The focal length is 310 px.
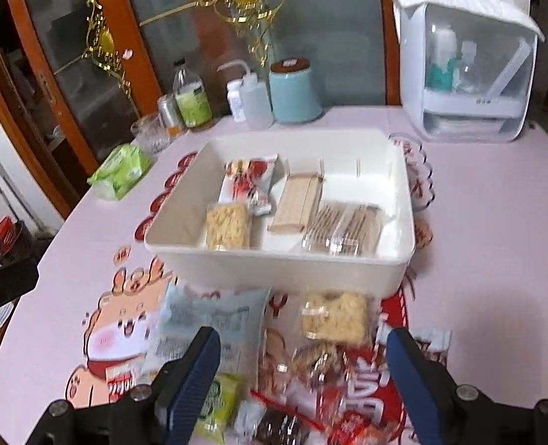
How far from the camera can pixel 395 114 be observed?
0.615m

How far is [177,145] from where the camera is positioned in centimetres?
71.4

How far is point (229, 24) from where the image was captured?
61.4 centimetres

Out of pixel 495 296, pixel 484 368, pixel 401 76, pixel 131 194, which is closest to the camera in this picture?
pixel 484 368

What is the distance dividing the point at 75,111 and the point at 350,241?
42.33 inches

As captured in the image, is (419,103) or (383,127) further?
(383,127)

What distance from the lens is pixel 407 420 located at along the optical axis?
22.4 centimetres

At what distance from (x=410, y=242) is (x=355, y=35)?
0.550m

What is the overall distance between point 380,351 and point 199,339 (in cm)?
23.4

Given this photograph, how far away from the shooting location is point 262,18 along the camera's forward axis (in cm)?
58.6

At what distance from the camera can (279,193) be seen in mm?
488

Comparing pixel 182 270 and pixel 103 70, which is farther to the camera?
pixel 103 70

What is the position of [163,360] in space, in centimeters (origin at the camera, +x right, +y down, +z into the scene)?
(-12.5, 14.8, 29.6)

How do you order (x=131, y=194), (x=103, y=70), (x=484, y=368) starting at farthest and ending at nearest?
(x=103, y=70) > (x=131, y=194) > (x=484, y=368)

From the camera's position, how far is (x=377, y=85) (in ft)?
2.169

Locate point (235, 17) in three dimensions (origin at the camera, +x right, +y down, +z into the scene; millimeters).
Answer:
(-100, -481, 594)

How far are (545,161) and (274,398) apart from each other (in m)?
0.651

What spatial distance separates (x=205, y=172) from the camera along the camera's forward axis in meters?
0.484

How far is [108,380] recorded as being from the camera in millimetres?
301

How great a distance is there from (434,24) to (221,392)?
596 mm

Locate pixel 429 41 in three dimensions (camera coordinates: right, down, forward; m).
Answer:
(0.244, -0.308, 0.391)

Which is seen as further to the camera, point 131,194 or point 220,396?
point 131,194

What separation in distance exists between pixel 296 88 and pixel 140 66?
44.8cm
